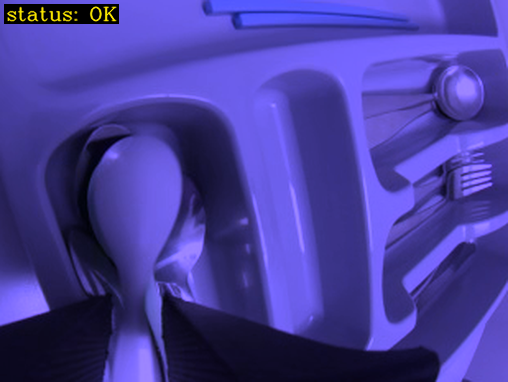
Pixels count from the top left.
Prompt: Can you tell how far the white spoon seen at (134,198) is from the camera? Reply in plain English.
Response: The scene depth at the white spoon seen at (134,198) is 99 mm.

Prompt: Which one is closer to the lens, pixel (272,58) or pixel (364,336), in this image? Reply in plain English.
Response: In this photo, of pixel (272,58) and pixel (364,336), the one closer to the camera is pixel (272,58).

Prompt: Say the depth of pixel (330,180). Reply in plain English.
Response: Along the camera's viewing axis, pixel (330,180) is 152 mm out.

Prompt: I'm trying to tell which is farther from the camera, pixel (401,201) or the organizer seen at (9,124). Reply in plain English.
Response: Comparing the organizer seen at (9,124) and pixel (401,201), the more distant object is pixel (401,201).

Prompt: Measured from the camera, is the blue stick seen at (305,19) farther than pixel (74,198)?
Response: yes

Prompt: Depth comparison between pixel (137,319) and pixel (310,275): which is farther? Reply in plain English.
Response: Comparing how far pixel (137,319) and pixel (310,275) are from the camera, the farther is pixel (310,275).

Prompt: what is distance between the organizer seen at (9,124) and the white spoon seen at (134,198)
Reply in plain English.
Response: A straight line from the organizer seen at (9,124) to the white spoon seen at (134,198) would be 40 mm long.

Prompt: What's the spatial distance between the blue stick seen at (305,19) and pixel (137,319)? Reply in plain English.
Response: The distance separating the blue stick seen at (305,19) and pixel (137,319) is roughly 159 mm.

